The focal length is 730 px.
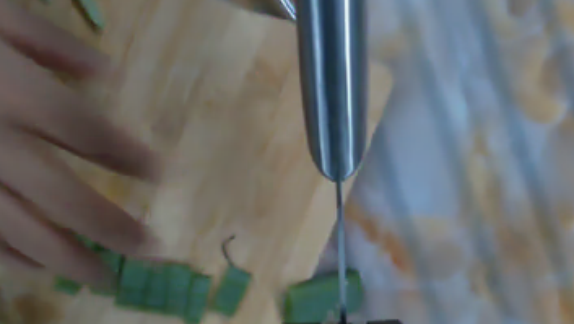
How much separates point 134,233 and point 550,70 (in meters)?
0.253

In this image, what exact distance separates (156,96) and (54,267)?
120mm

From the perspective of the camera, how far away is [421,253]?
432mm

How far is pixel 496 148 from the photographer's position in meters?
0.426

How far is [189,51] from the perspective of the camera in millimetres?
414

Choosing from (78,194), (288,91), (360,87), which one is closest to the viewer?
(360,87)

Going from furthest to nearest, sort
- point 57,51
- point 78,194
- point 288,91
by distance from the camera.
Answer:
point 288,91, point 57,51, point 78,194

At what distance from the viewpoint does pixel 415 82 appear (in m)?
0.424

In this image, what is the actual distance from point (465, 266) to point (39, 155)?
0.815ft

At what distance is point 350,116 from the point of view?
0.168 metres

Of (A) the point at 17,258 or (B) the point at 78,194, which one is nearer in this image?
(B) the point at 78,194

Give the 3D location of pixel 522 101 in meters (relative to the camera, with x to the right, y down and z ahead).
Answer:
(0.139, -0.035, 0.423)

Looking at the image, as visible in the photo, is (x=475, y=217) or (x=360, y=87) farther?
(x=475, y=217)

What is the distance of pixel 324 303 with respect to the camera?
0.418m

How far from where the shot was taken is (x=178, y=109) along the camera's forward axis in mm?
418

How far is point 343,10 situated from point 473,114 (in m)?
0.284

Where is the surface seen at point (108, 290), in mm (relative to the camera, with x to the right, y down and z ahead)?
(-98, 71, 419)

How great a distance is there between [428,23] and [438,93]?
0.041 m

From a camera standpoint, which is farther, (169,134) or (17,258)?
(169,134)

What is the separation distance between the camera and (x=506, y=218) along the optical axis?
16.88 inches

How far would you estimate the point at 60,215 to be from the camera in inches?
12.58

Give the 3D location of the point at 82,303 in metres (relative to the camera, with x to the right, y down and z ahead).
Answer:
(-0.114, 0.079, 0.426)

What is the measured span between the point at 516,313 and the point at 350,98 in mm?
312
